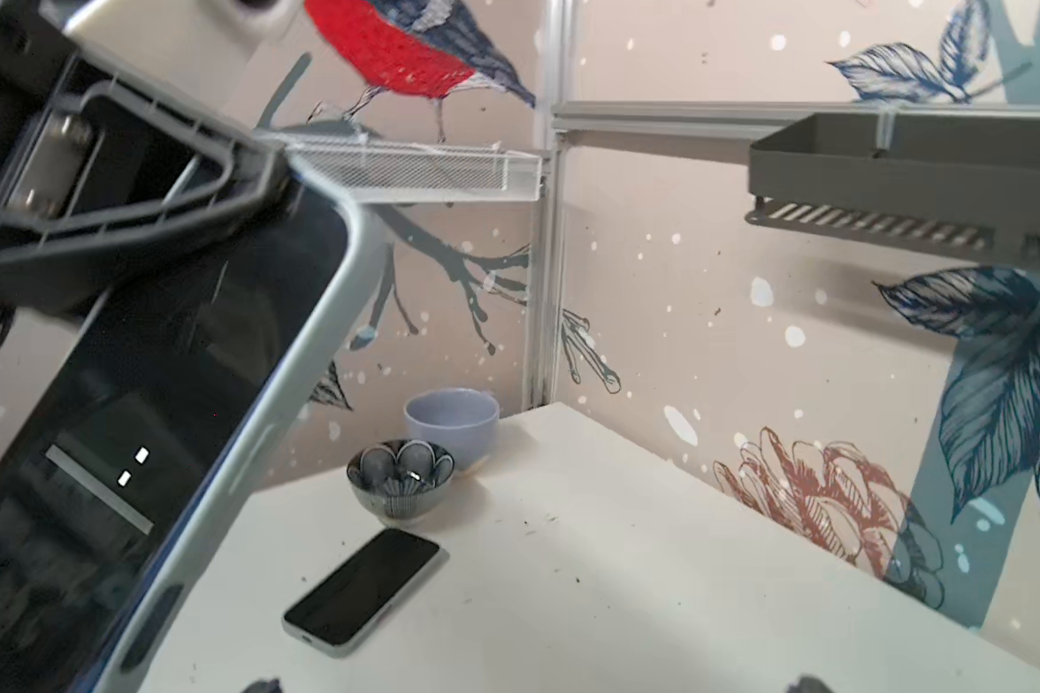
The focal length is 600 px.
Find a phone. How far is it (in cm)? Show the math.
Location: (330, 620)
Endpoints: (306, 642), (424, 539)
Apparent size = sqrt((424 - 306)^2 + (642 - 539)^2) = 157 px
Actual size: about 14.2 cm
Depth = focal length * actual size / apparent size = 600 * 14.2 / 157 = 54.3 cm
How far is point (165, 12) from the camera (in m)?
0.19
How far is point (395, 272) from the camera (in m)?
0.80
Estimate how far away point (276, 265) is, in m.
0.14
